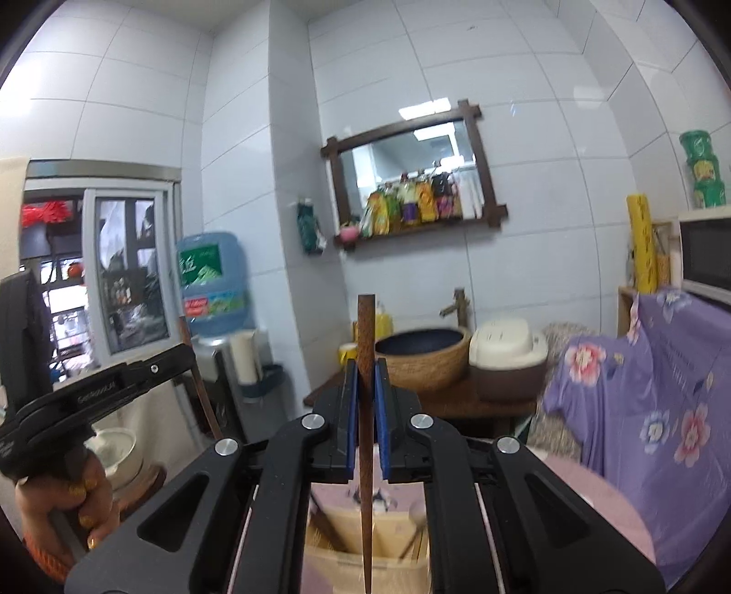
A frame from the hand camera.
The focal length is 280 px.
1. How much greater is the camera distance to pixel 281,99 than to pixel 502,390? Measure in cm. Number only.
33.0
2. Estimate how far from the lens pixel 337,457 is. Measure in cm. Number only.
6.6
3. Distance from camera: which is greater, pixel 325,107 or pixel 570,135?
pixel 325,107
4. How far does pixel 274,154 lie from the point of view of this shot? Measure in cm. Number only.
96.2
5. Pixel 292,129 is less than 230 cm from camera, true? Yes or no?
Yes
6. What is the distance between pixel 502,390 and pixel 274,154, measured point to point? Measure in cm. Number only.
112.8
